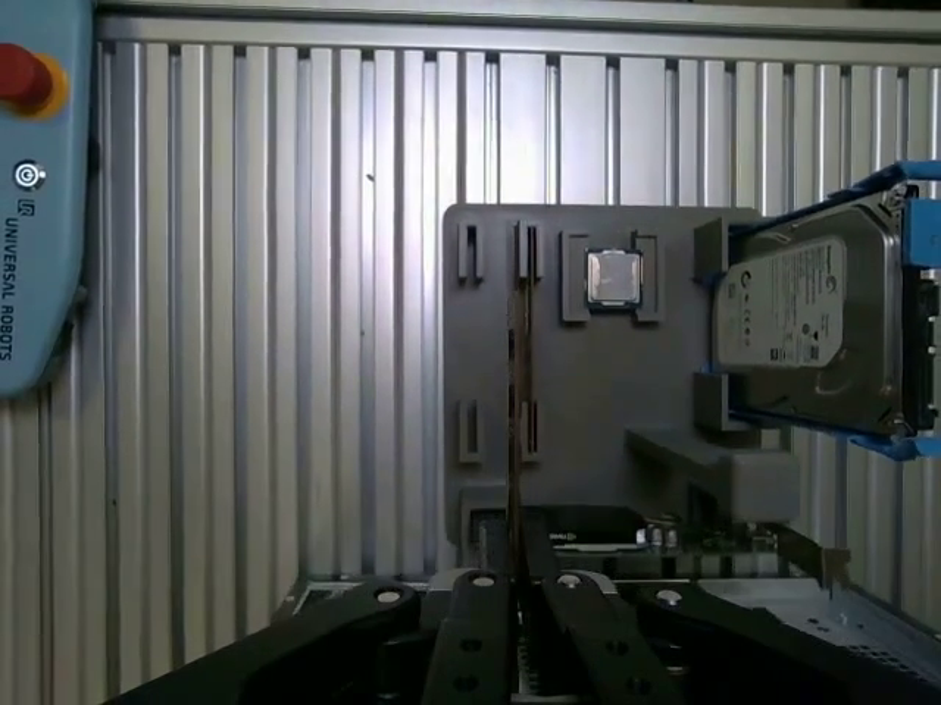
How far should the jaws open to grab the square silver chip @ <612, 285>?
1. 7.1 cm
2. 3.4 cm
2. 3.4 cm
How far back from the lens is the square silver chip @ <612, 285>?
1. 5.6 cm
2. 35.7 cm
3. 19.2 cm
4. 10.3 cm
2. 35.7 cm
